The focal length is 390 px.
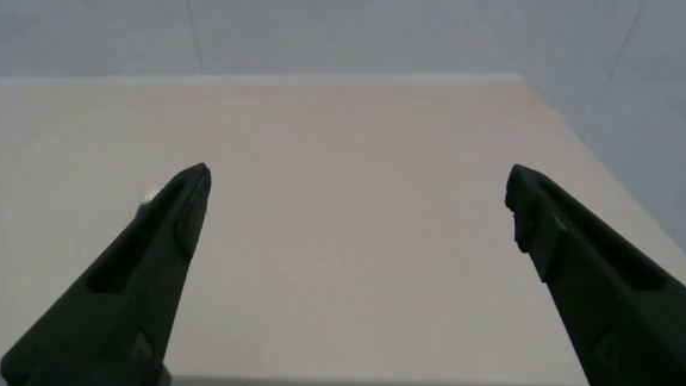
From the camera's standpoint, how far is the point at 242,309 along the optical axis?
0.36 meters

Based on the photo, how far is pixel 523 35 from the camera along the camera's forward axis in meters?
0.72

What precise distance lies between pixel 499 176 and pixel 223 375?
1.253 feet

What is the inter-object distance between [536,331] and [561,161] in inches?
10.65

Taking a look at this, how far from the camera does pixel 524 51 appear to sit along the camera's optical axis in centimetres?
74.3

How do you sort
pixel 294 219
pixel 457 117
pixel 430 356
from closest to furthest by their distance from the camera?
pixel 430 356, pixel 294 219, pixel 457 117

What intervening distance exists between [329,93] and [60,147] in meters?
0.41

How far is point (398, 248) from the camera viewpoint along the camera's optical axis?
0.41 metres

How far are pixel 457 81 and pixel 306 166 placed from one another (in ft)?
1.14

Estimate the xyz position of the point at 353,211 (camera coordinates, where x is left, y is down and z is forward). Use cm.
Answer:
(-1.0, 2.1, 44.7)

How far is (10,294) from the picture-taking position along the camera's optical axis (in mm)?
365

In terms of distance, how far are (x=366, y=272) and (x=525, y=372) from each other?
157 mm

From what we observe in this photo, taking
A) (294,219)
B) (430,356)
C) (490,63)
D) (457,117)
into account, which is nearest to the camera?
(430,356)

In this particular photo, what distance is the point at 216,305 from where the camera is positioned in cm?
35.7

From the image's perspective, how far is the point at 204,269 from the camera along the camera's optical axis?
15.19 inches

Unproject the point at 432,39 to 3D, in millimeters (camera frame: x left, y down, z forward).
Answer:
(-167, -288, 726)

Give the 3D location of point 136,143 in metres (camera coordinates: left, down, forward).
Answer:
(0.300, -0.072, 0.550)

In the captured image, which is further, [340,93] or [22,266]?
[340,93]

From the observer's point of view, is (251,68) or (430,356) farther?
(251,68)

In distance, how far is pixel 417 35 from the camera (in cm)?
72.1

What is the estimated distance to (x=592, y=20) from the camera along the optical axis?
2.321ft

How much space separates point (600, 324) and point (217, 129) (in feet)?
1.84

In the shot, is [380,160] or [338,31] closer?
[380,160]
